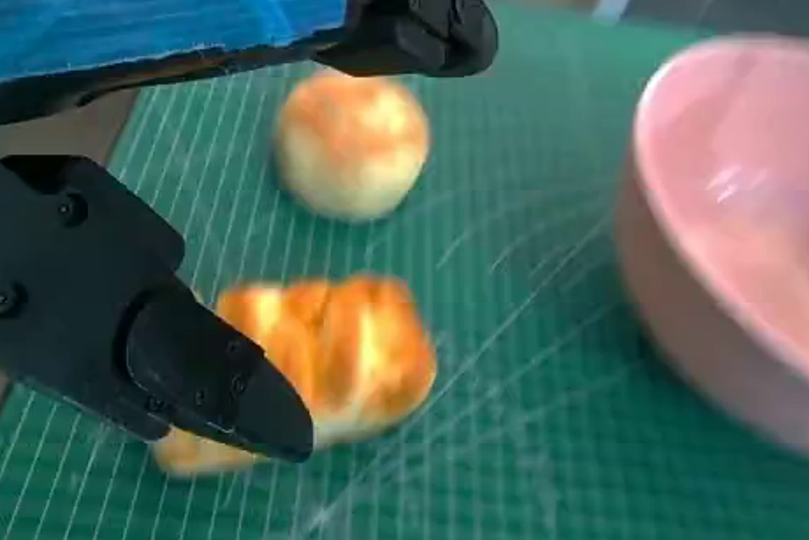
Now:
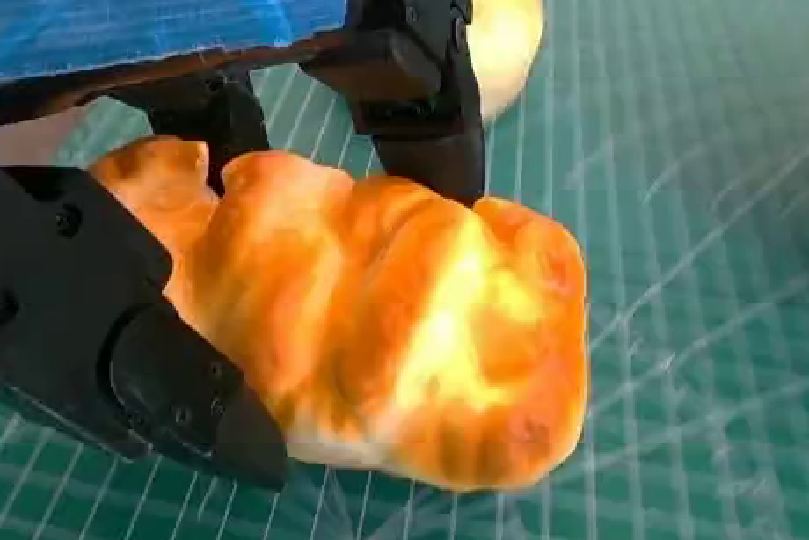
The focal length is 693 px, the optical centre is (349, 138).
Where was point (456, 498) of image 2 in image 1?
[377, 478]
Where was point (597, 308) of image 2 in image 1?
[455, 354]
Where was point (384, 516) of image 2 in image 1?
[336, 493]
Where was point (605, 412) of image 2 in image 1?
[460, 421]
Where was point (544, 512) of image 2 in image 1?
[426, 486]
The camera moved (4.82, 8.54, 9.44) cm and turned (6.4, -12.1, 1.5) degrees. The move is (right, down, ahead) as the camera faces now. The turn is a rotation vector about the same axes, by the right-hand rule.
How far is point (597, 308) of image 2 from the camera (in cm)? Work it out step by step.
Same point in image 1: (455, 354)
Lens distortion: small
With the camera's turn undone = (455, 354) rotated by (-6.4, 12.1, -1.5) degrees = (628, 453)
Parallax in y = 453 − 308 = 145 px
Pixels from centre = 453 − 138 = 315 px
Depth = (focal length × move down − pixels from centre × move ahead) ÷ parallax = (693 × 8.54 − 315 × 9.44) ÷ 145 = (5918.22 − 2973.6) ÷ 145 = 2944.62 ÷ 145 = 20.3 cm
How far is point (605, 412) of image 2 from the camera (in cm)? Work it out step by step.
Same point in image 1: (460, 421)
Lens distortion: small
With the camera's turn undone = (460, 421) rotated by (-6.4, 12.1, -1.5) degrees = (639, 532)
Parallax in y = 532 − 412 = 120 px
Pixels from centre = 532 − 138 = 394 px
Depth = (focal length × move down − pixels from centre × move ahead) ÷ parallax = (693 × 8.54 − 394 × 9.44) ÷ 120 = (5918.22 − 3719.36) ÷ 120 = 2198.86 ÷ 120 = 18.3 cm
